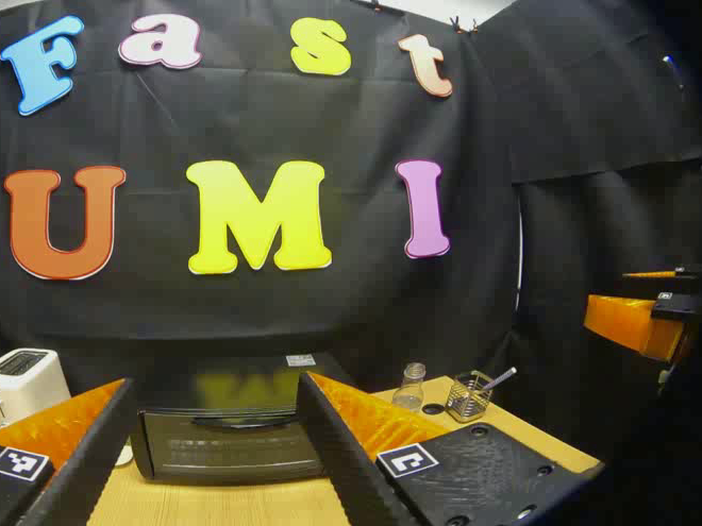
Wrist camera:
### how far is pixel 423,440 from the oven at 231,442 in real life
38.1 centimetres.

### Which lies at a shorter distance from the camera: pixel 49,304 or the oven at 231,442?
The oven at 231,442.

### Find the depth of pixel 424,37.
86.1 centimetres.

### i need the depth for pixel 423,440
9.5 centimetres.

### Please verify whether the lens is less than 33 centimetres from pixel 63,67. Write 1 for yes and 0 for no.
0

### Depth to pixel 308,69, please.
75.7 centimetres.

### How far off is pixel 424,37 from pixel 386,24?
13.2 centimetres.

